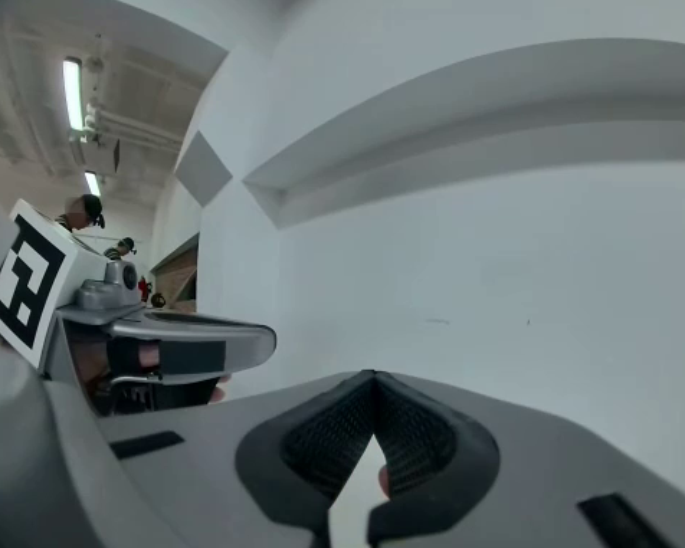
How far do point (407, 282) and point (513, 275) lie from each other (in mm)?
211

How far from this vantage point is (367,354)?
1.691 ft

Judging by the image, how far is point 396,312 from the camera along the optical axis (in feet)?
1.533

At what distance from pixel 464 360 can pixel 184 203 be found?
211.8cm

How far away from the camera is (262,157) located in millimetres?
602

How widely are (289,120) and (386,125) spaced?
281mm

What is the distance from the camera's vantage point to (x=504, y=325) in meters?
0.317

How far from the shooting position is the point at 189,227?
1.375 meters

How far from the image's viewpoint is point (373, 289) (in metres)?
0.509

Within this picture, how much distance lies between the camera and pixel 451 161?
386 mm

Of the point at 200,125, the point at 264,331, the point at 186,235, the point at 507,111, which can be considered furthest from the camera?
the point at 186,235

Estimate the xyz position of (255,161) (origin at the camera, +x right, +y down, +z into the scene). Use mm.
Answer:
(-284, -346, 632)

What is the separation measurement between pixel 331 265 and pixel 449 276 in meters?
0.321

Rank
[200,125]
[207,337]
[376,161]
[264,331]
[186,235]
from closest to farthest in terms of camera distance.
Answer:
[207,337], [264,331], [376,161], [200,125], [186,235]

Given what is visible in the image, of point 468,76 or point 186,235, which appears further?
point 186,235

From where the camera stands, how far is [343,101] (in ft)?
1.283

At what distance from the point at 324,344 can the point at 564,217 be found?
635 mm

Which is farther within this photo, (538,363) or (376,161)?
(376,161)

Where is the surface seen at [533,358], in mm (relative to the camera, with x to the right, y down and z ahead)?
(324, 156, 279)

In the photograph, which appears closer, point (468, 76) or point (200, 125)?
point (468, 76)

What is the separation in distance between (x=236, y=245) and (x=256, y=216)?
12.4 centimetres

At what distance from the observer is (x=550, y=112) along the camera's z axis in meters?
0.238

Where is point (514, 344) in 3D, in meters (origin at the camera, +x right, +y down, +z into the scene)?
(0.298, 0.131, 0.303)
